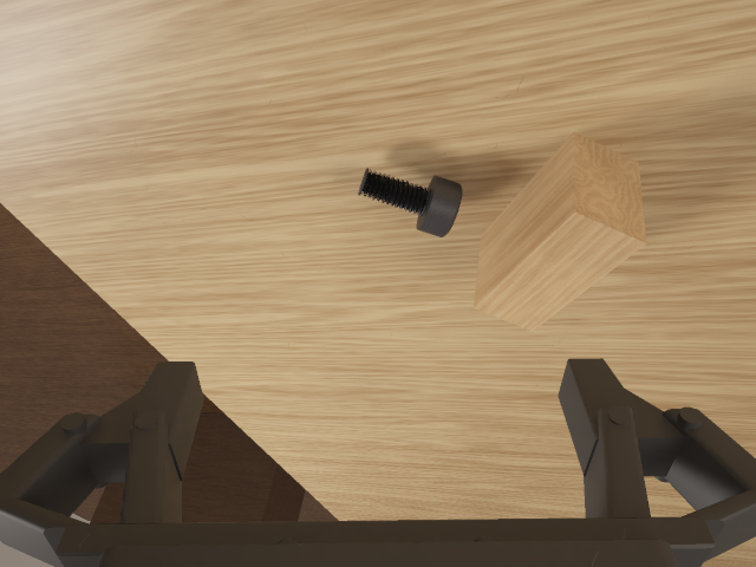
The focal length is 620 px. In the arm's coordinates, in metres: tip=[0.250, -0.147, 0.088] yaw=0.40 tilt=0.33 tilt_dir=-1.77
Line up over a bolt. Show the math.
Bolt: at (422, 201)
Going straight down, the gripper lands at: (438, 87)
Gap right in the image ≈ -0.001 m
Gap up in the image ≈ -0.043 m
Image right, in the arm's axes = (cos(yaw), sin(yaw)) = (cos(0.40), sin(0.40)) = (0.921, 0.389)
Image up, in the arm's axes = (-sin(yaw), cos(yaw)) = (-0.389, 0.921)
Move = gap right × image right + gap up × image up = -0.001 × (0.921, 0.389) + (-0.043) × (-0.389, 0.921) = (0.016, -0.040) m
New position = tip + move = (0.250, -0.147) + (0.016, -0.040) = (0.266, -0.187) m
Distance to move = √(0.016² + (-0.040)²) = 0.043 m
Lined up to begin with (within 0.02 m)? 0.043 ≥ 0.02, so no
